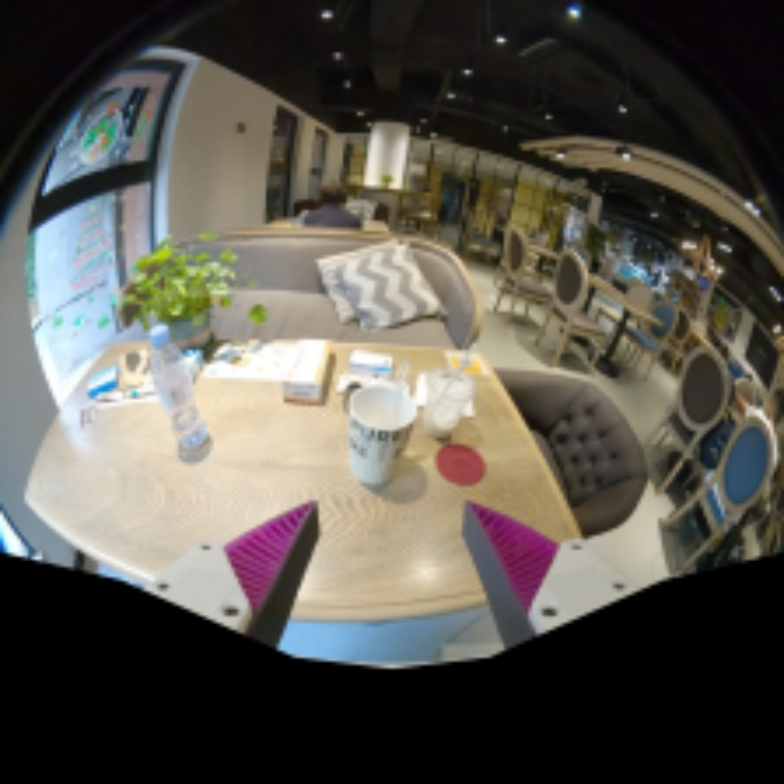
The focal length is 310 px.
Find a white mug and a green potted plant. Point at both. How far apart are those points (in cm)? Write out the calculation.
White mug: pixel (379, 432), depth ≈ 37.2 cm
Green potted plant: pixel (176, 295), depth ≈ 50.5 cm
Difference in the image plane ≈ 51.3 cm
Depth difference = 50.5 − 37.2 = 13.3 cm
Straight-line distance = √(difference in the image plane² + depth difference²) = √(51.3² + 13.3²) = 53.0 cm
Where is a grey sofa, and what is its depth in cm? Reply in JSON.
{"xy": [281, 285], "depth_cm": 149.2}
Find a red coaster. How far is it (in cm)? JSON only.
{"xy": [460, 460], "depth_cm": 51.6}
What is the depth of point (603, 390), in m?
2.244
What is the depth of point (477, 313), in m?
1.212
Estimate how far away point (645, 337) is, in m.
2.342
